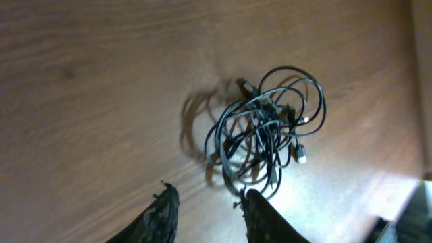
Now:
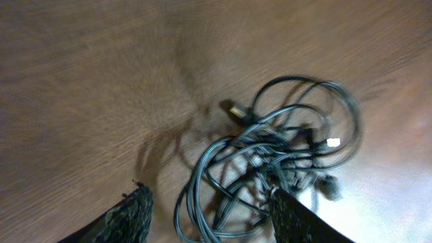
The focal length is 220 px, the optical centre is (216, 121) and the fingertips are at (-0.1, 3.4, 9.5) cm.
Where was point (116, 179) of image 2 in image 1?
[169, 116]
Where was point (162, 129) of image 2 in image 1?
[199, 91]
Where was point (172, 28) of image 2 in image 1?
[214, 22]
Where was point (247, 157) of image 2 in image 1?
[249, 118]
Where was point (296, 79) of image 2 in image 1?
[290, 70]
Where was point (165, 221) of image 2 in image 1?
[194, 150]
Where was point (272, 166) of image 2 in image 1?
[265, 125]
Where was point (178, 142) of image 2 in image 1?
[208, 101]
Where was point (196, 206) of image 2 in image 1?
[220, 140]
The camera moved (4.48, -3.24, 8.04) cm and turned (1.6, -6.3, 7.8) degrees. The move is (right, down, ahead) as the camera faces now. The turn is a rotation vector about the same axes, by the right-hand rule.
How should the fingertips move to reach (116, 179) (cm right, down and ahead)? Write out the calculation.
Same point in image 1: (169, 116)
Lens distortion: small
With the camera's turn undone = (169, 116) rotated by (-1.6, 6.3, -7.8) degrees = (194, 127)
Parallax in x = 194 - 116 = 78 px
Pixels from centre = 194 - 216 = -22 px
Depth = (focal length · move right - pixels from centre · move ahead) / parallax = (220 · 4.48 - (-22) · 8.04) / 78 = (985.6 - (-176.88)) / 78 = 1162.48 / 78 = 14.9 cm
Right of the camera = (x - centre x) · depth / focal length = (116 - 216) · 14.9 / 220 = -6.8 cm
Down from the camera = (y - centre y) · depth / focal length = (179 - 121) · 14.9 / 220 = 3.9 cm
From the fingertips = (right, down, depth) - fingertips = (-6.8, 3.9, 14.9) - (-0.1, 3.4, 9.5) = (-6.7, 0.5, 5.4) cm
Between the fingers? no
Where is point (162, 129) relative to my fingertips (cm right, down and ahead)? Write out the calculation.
Same point in image 1: (199, 91)
Lens distortion: small
With the camera's turn undone = (199, 91) rotated by (-1.6, 6.3, -7.8) degrees = (220, 98)
Parallax in x = 220 - 162 = 58 px
Pixels from centre = 220 - 216 = 4 px
Depth = (focal length · move right - pixels from centre · move ahead) / parallax = (220 · 4.48 - 4 · 8.04) / 58 = (985.6 - 32.16) / 58 = 953.44 / 58 = 16.4 cm
Right of the camera = (x - centre x) · depth / focal length = (162 - 216) · 16.4 / 220 = -4.0 cm
Down from the camera = (y - centre y) · depth / focal length = (129 - 121) · 16.4 / 220 = 0.6 cm
From the fingertips = (right, down, depth) - fingertips = (-4.0, 0.6, 16.4) - (-0.1, 3.4, 9.5) = (-3.9, -2.8, 6.9) cm
Between the fingers? no
